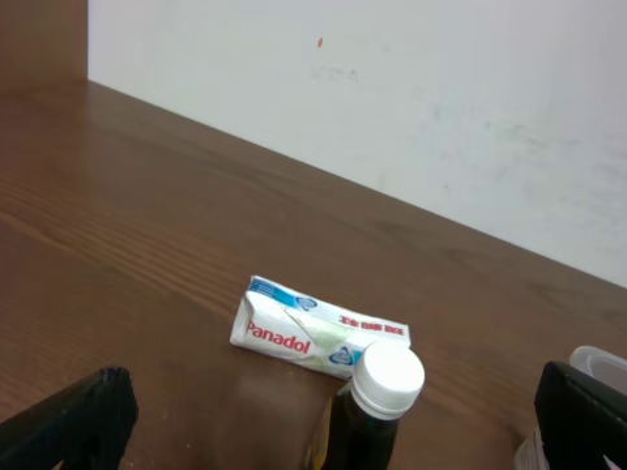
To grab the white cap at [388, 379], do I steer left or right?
right
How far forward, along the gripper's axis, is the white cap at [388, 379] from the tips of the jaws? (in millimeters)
66
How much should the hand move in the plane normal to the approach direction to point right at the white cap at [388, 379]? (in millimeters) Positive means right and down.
[28, 63]
